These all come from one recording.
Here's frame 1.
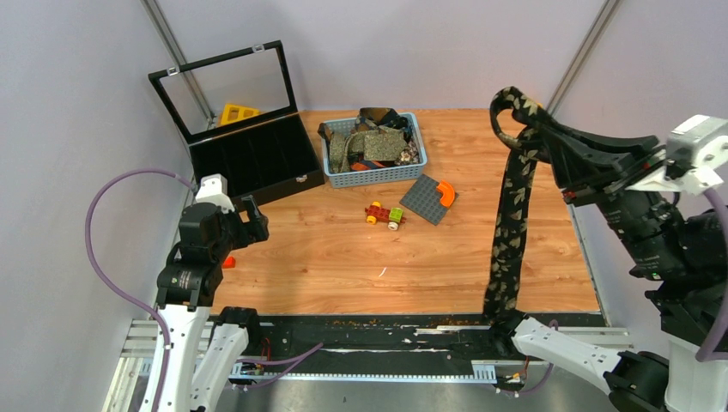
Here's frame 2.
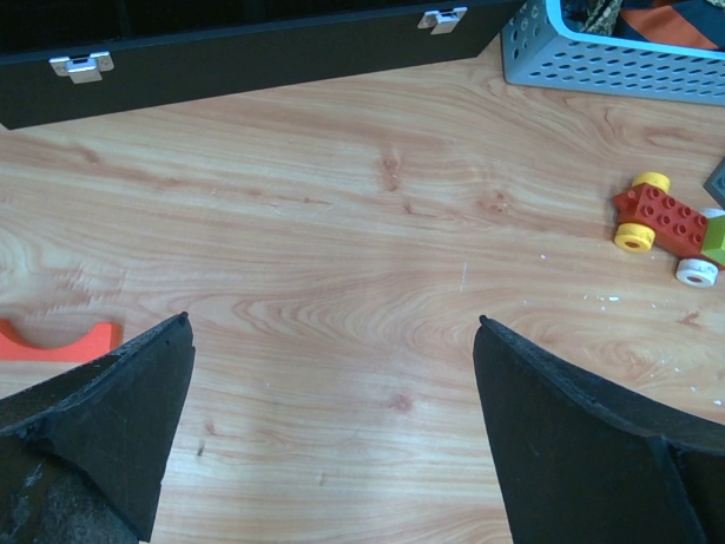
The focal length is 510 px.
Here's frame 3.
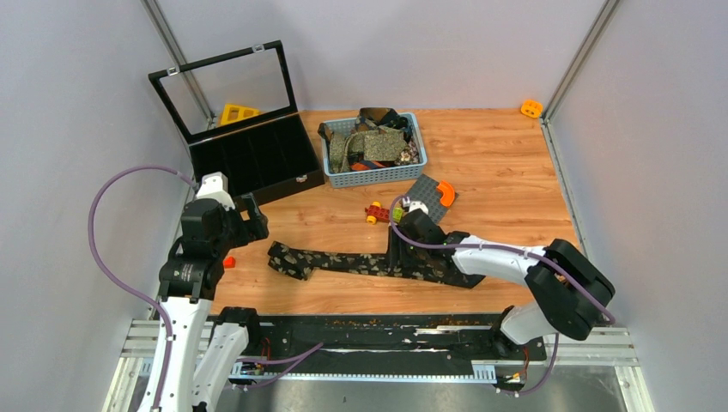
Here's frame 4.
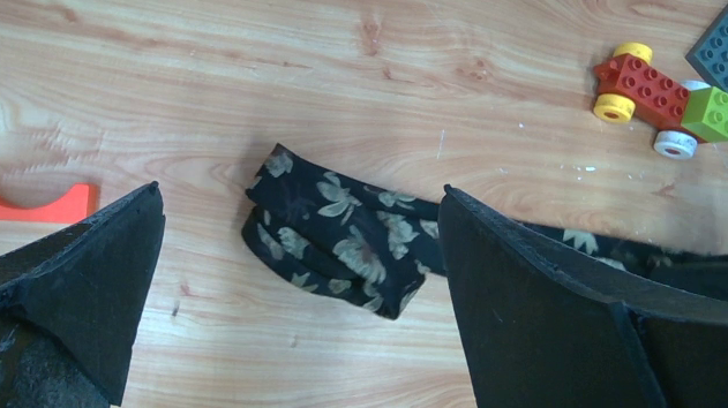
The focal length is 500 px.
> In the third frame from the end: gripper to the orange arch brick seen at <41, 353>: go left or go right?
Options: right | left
left
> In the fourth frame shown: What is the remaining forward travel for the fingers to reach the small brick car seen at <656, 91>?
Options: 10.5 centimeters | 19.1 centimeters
19.1 centimeters
